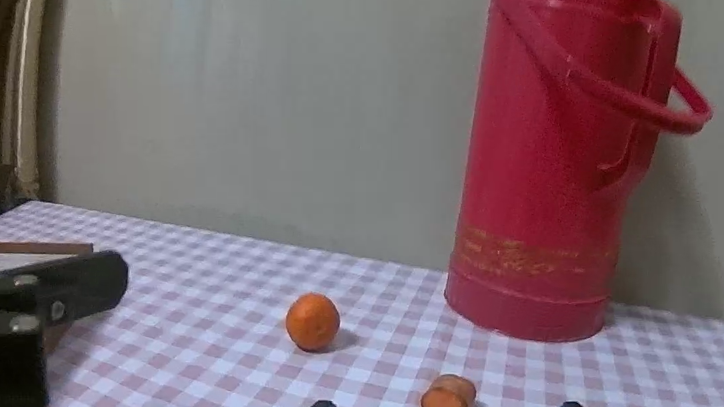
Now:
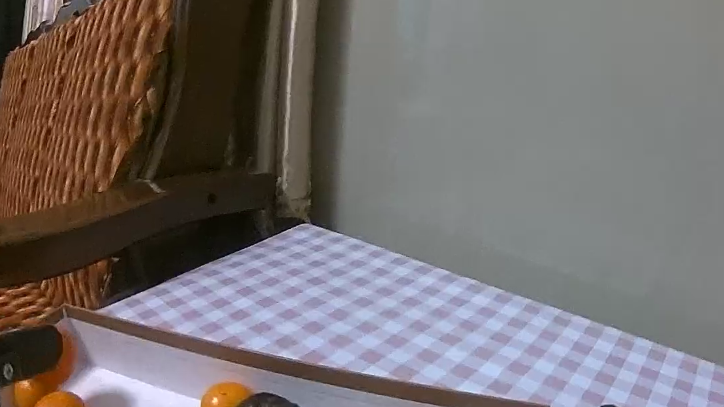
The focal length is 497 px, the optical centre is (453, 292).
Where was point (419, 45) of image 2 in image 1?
[98, 54]
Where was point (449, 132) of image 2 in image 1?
[115, 115]
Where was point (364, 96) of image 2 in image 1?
[68, 98]
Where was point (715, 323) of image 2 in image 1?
[288, 216]
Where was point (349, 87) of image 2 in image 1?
[60, 93]
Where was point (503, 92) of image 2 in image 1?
[143, 79]
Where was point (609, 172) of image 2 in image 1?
[204, 121]
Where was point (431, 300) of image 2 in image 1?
[91, 229]
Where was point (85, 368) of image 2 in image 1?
out of view
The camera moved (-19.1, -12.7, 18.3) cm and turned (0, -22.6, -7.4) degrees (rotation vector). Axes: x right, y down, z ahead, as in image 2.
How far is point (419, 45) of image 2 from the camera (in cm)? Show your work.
Match in image 1: (98, 54)
Lens distortion: too large to triangulate
Depth ≈ 48.2 cm
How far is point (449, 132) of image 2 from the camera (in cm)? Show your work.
Match in image 1: (115, 115)
Lens distortion: too large to triangulate
Depth ≈ 49.7 cm
